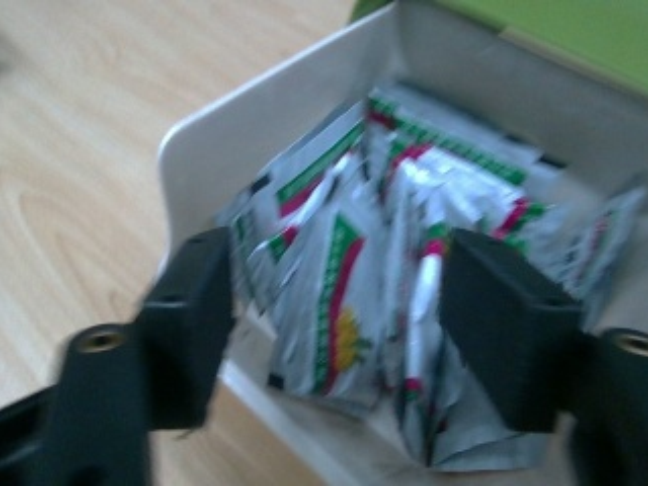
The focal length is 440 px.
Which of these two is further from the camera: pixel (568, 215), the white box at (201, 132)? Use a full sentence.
Of pixel (568, 215) and the white box at (201, 132), the one farther from the camera is pixel (568, 215).
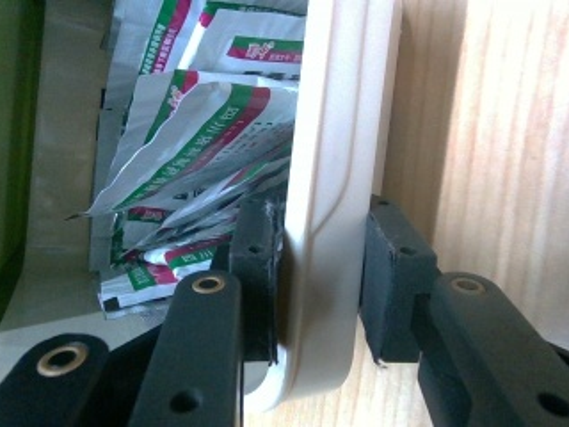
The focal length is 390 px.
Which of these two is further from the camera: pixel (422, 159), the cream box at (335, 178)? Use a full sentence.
Of pixel (422, 159) and the cream box at (335, 178), the one farther from the camera is pixel (422, 159).
